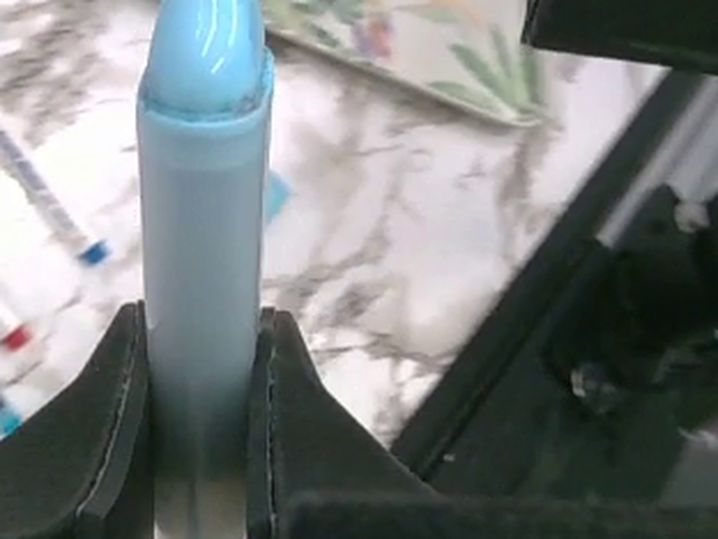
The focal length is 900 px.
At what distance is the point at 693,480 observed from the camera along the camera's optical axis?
592 mm

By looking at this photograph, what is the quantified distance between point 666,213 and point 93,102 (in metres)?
0.420

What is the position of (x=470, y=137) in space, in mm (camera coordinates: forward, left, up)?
(569, -68, 83)

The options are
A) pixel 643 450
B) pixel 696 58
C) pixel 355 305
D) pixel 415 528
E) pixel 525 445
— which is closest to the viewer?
pixel 415 528

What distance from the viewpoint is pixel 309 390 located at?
10.6cm

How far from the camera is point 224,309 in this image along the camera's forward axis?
0.343 ft

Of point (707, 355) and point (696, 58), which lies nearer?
point (696, 58)

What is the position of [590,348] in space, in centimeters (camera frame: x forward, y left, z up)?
(56.4, -13.7, -4.7)

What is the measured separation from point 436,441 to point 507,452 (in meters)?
0.049

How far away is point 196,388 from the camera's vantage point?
4.33 inches

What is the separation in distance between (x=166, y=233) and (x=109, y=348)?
0.086ft

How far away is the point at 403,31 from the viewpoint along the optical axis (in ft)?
1.810

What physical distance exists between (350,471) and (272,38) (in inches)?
17.34

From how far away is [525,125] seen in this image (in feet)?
1.953

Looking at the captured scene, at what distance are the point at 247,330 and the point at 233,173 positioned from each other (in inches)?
0.95

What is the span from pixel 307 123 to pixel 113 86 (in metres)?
0.113

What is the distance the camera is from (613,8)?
16.6cm

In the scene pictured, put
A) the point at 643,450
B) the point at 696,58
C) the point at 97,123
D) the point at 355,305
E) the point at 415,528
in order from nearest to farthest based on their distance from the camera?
1. the point at 415,528
2. the point at 696,58
3. the point at 97,123
4. the point at 355,305
5. the point at 643,450

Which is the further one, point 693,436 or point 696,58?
point 693,436

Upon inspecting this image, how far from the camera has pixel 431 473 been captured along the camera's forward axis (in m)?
0.478

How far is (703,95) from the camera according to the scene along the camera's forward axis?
0.747 m

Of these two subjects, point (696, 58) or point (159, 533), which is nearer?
point (159, 533)

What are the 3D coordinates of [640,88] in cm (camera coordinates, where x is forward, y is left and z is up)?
(69.8, -21.0, 13.7)
